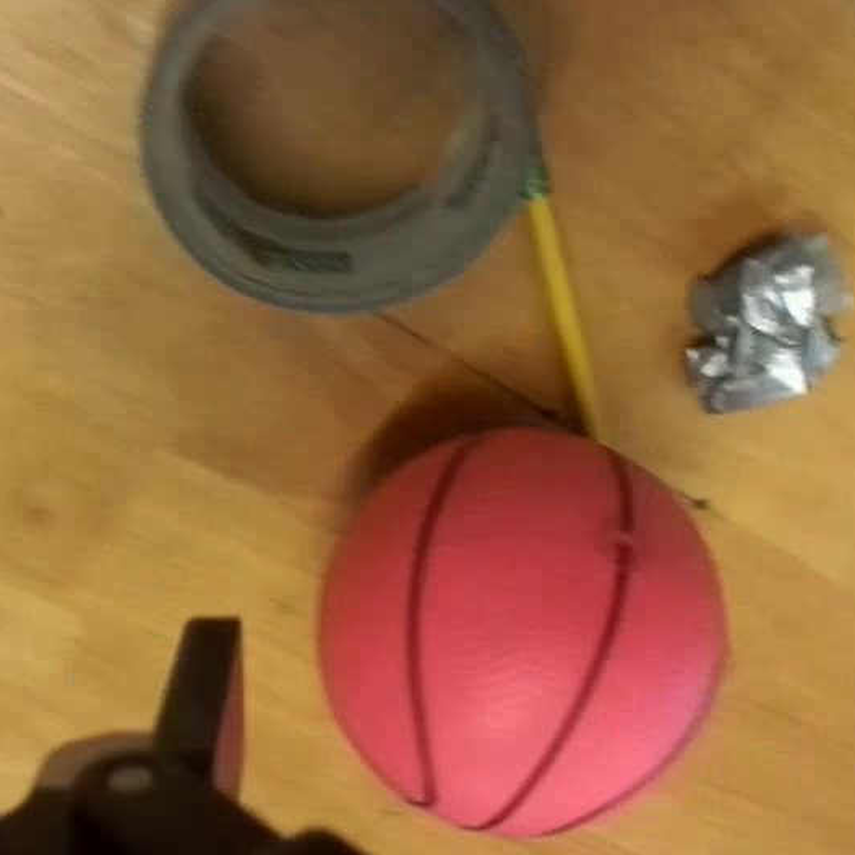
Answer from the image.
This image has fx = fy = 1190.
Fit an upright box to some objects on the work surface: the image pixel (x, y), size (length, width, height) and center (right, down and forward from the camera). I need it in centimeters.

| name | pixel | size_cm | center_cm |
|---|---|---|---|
| red mini basketball | [521, 631] | [10.4, 8.0, 11.5] | [1.9, 4.1, 34.3] |
| crumpled silver foil | [766, 317] | [5.2, 3.7, 2.4] | [9.7, -3.2, 36.2] |

